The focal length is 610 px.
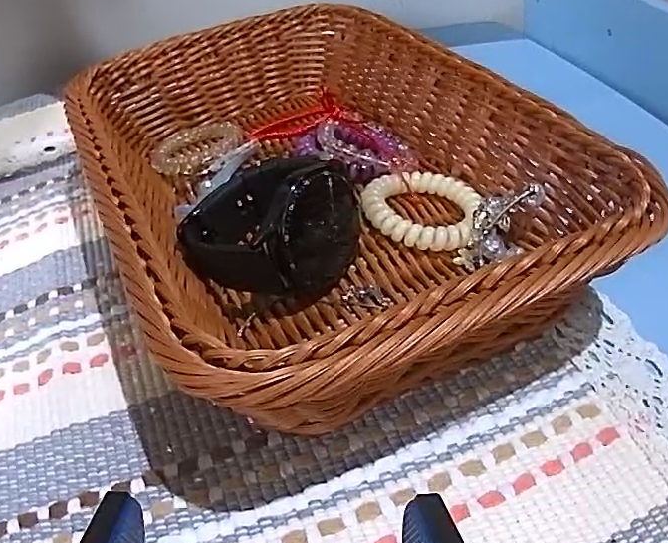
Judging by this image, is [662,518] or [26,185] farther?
[26,185]

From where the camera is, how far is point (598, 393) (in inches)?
8.45

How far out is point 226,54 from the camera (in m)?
0.37

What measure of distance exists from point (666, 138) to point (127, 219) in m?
0.34

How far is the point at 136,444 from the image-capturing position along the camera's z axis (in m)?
0.21

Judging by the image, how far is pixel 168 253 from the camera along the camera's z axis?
23.1cm

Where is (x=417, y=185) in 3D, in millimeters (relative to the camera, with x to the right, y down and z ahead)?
(39, -40, 285)

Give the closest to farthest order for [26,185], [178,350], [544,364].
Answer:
1. [178,350]
2. [544,364]
3. [26,185]

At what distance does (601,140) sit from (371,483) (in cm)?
16.2

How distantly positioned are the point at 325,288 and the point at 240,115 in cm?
19.0

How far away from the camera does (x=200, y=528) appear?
0.18 meters

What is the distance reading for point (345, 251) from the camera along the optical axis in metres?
0.24

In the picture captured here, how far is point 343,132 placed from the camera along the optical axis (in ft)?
1.02

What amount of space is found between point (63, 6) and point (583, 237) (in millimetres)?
419

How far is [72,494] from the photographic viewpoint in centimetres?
19.6

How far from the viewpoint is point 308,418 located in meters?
0.19

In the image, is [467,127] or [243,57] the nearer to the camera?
[467,127]

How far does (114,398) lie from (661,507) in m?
0.21

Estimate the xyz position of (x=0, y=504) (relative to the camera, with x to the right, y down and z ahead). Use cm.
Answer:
(-12.5, 8.5, 19.4)

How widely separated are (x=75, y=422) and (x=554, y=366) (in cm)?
18.9

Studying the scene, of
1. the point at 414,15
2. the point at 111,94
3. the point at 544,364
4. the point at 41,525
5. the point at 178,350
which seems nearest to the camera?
the point at 178,350

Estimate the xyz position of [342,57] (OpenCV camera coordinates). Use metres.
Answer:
(0.008, -0.139, 0.383)

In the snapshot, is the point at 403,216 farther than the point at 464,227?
Yes
